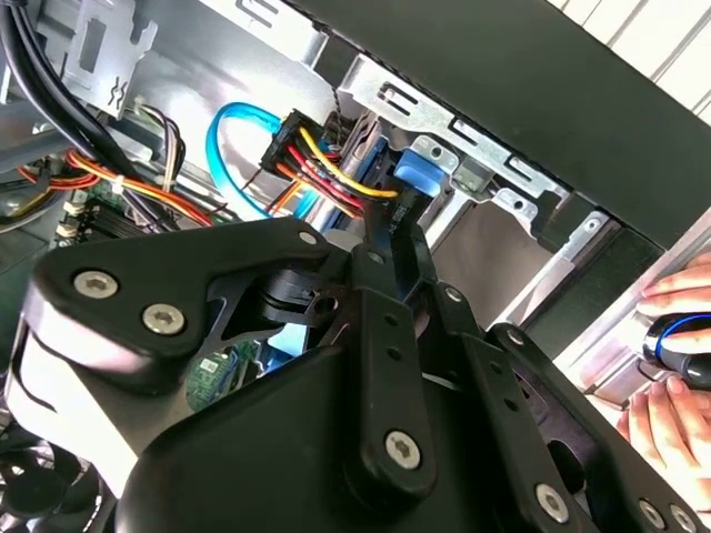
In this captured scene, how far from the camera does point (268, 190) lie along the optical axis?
1.056 ft

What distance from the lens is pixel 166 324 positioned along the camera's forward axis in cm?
7.0

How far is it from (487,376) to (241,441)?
2.03 inches

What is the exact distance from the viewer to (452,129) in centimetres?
13.5

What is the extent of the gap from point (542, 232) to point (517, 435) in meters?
0.093

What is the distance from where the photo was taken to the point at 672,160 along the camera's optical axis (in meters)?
0.133

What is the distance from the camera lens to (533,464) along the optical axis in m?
0.072

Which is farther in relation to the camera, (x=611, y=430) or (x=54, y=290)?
(x=611, y=430)

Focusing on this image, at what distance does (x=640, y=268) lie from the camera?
14.9cm

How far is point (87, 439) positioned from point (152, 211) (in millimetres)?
200

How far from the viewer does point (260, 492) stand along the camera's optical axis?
0.189 ft

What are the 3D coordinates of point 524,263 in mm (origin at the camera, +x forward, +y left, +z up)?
(183, -71, 0)

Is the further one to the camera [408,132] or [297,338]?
[297,338]

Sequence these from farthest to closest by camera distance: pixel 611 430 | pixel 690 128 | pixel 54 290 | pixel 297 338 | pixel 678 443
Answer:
pixel 678 443, pixel 297 338, pixel 690 128, pixel 611 430, pixel 54 290

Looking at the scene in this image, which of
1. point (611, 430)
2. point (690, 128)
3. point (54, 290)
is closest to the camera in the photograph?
point (54, 290)

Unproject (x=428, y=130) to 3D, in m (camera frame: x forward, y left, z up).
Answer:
(0.136, -0.023, 0.041)

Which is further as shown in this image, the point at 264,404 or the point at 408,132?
the point at 408,132

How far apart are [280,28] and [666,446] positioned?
14.70 inches

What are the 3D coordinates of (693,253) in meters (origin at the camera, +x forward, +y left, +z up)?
(0.336, -0.263, 0.008)

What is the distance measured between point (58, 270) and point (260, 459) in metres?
0.043

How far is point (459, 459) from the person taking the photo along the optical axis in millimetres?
77

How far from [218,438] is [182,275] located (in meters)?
0.032

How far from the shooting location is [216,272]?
86 millimetres
